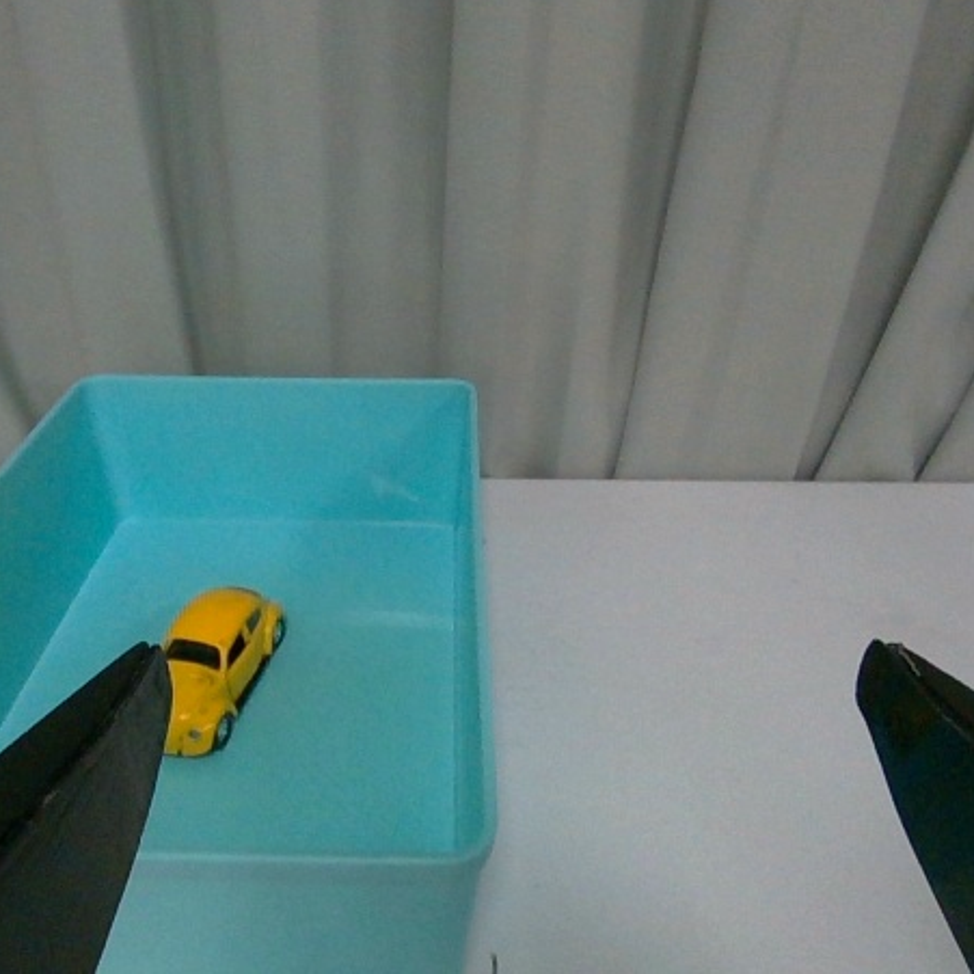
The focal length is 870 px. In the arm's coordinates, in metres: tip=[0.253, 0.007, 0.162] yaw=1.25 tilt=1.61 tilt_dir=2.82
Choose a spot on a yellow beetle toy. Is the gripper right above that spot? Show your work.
Yellow beetle toy: pixel (217, 666)
Where the gripper would land: below the picture
Error right in the picture ≈ -0.100 m
Error up in the picture ≈ 0.231 m
Picture right, in the arm's axes = (cos(yaw), sin(yaw)) = (cos(1.25), sin(1.25)) = (0.315, 0.949)
Picture up, in the arm's axes = (-sin(yaw), cos(yaw)) = (-0.949, 0.315)
Move = error right × picture right + error up × picture up = -0.100 × (0.315, 0.949) + 0.231 × (-0.949, 0.315) = (-0.251, -0.022) m
Target = tip + move = (0.253, 0.007) + (-0.251, -0.022) = (0.002, -0.015) m
Distance to move = √((-0.251)² + (-0.022)²) = 0.252 m
Lined up (within 0.02 m)? 0.252 ≥ 0.02, so no
